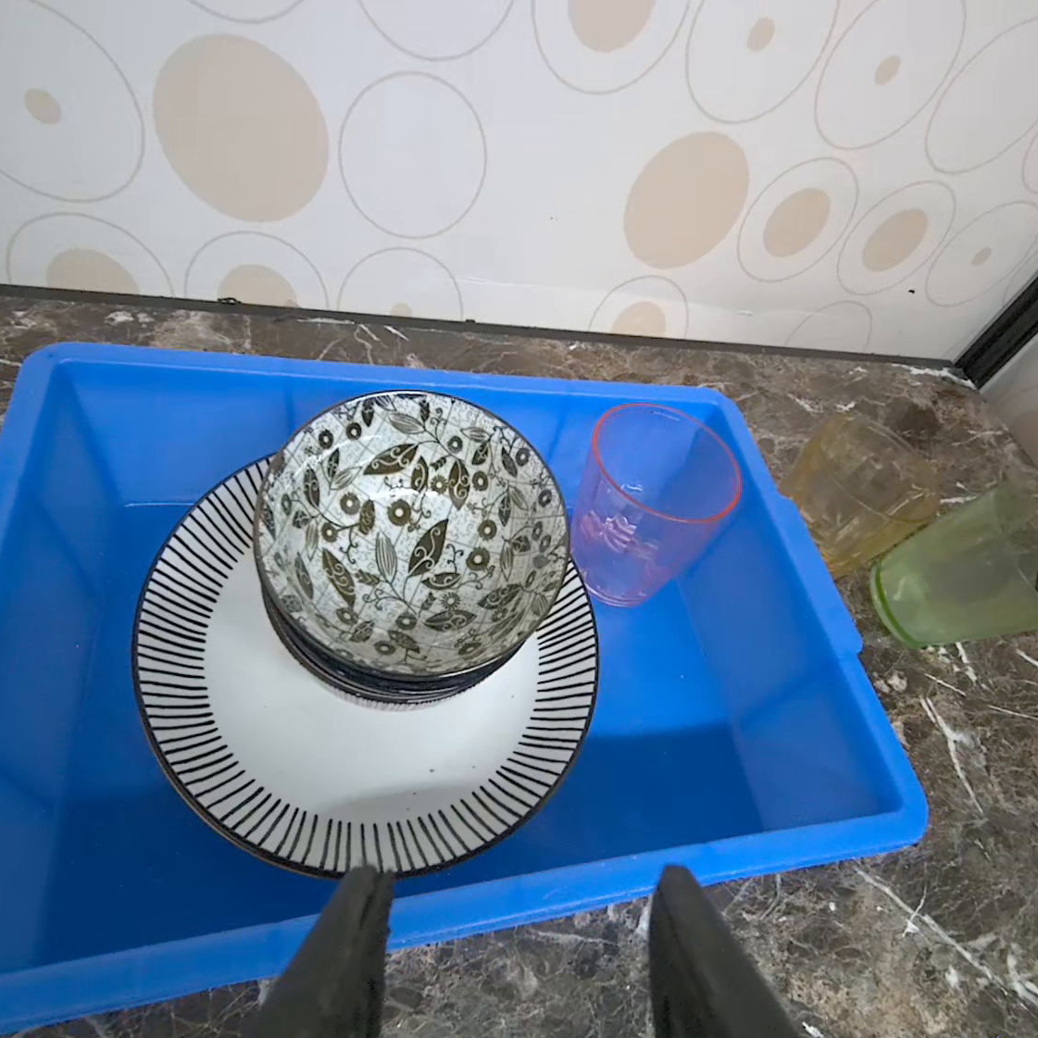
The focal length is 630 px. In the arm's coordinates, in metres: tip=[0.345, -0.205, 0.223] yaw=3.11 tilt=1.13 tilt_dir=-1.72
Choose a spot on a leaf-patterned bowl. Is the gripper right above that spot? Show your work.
Leaf-patterned bowl: at (409, 542)
Going straight down, the gripper lands at: (385, 1010)
Offset right in the image ≈ -0.015 m, ignoring height (the point only appears right of the landing spot because of the viewpoint)
Offset up in the image ≈ 0.160 m
Image right, in the arm's axes = (cos(yaw), sin(yaw)) = (cos(3.11), sin(3.11)) = (-1.000, 0.032)
Image up, in the arm's axes = (-sin(yaw), cos(yaw)) = (-0.032, -1.000)
Move = offset right × image right + offset up × image up = -0.015 × (-1.000, 0.032) + 0.160 × (-0.032, -1.000) = (0.010, -0.160) m
New position = tip + move = (0.345, -0.205) + (0.010, -0.160) = (0.355, -0.365) m
Distance to move = √(0.010² + (-0.160)²) = 0.160 m
Lined up (within 0.02 m)? 0.160 ≥ 0.02, so no
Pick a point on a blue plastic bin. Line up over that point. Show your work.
Blue plastic bin: at (45, 896)
Going straight down, the gripper lands at: (385, 1010)
Offset right in the image ≈ -0.137 m
Offset up in the image ≈ 0.034 m
Image right, in the arm's axes = (cos(yaw), sin(yaw)) = (cos(3.11), sin(3.11)) = (-1.000, 0.032)
Image up, in the arm's axes = (-sin(yaw), cos(yaw)) = (-0.032, -1.000)
Move = offset right × image right + offset up × image up = -0.137 × (-1.000, 0.032) + 0.034 × (-0.032, -1.000) = (0.136, -0.038) m
New position = tip + move = (0.345, -0.205) + (0.136, -0.038) = (0.481, -0.243) m
Distance to move = √(0.136² + (-0.038)²) = 0.141 m
Lined up before the move (within 0.02 m)? 0.141 ≥ 0.02, so no
